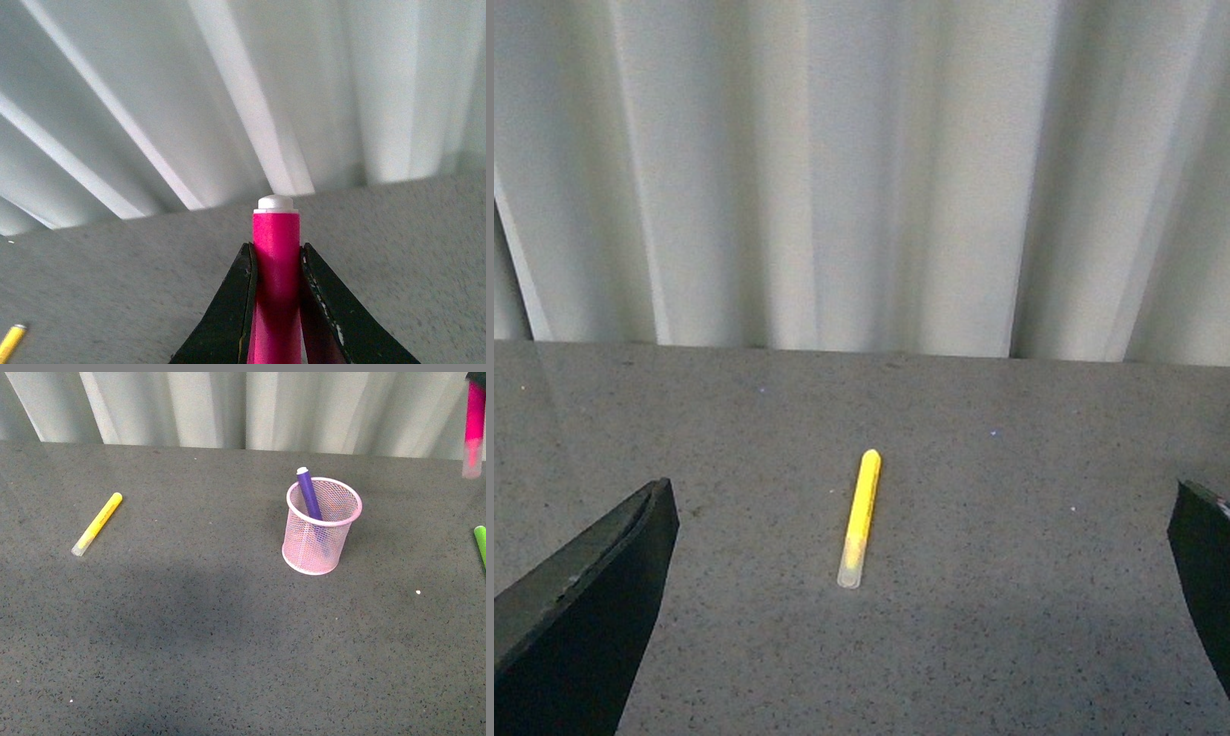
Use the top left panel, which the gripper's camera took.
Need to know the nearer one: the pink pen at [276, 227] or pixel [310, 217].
pink pen at [276, 227]
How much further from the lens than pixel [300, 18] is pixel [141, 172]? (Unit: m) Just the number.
0.209
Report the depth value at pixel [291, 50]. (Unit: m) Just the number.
0.299
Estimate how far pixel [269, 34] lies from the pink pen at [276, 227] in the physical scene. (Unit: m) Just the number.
0.240
